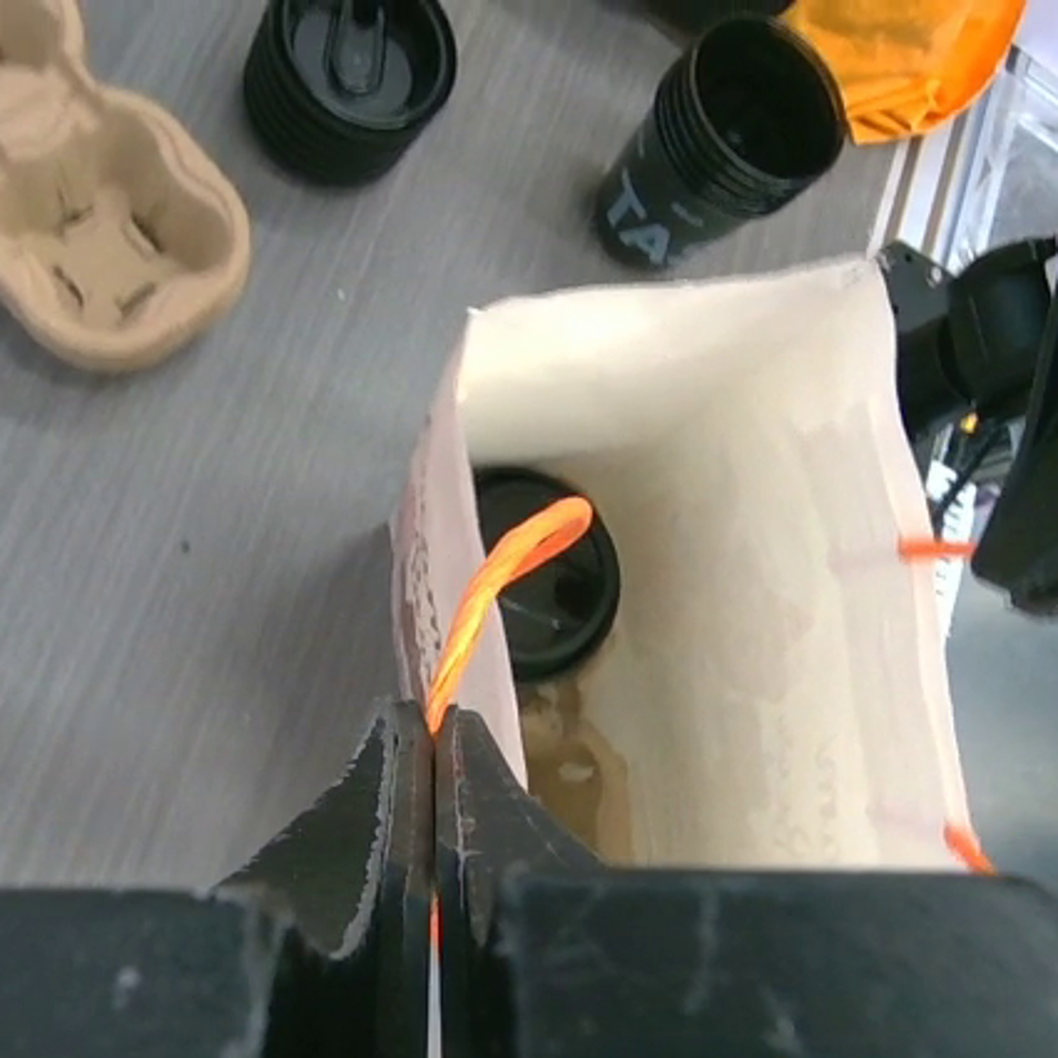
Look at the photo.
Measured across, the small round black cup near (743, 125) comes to 78mm.
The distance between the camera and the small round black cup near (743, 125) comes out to 507mm.
